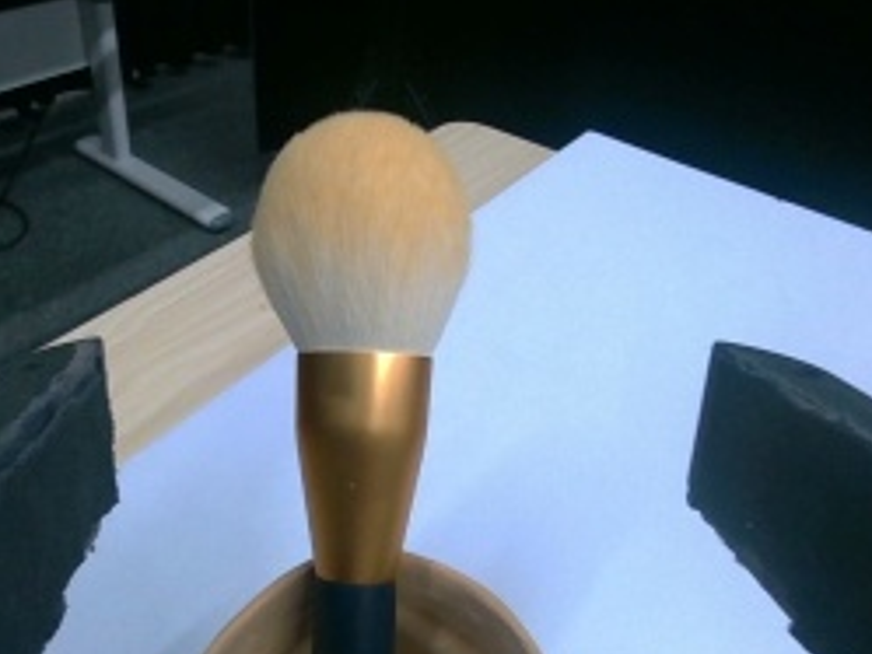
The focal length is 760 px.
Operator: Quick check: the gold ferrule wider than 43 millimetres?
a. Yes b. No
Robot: b
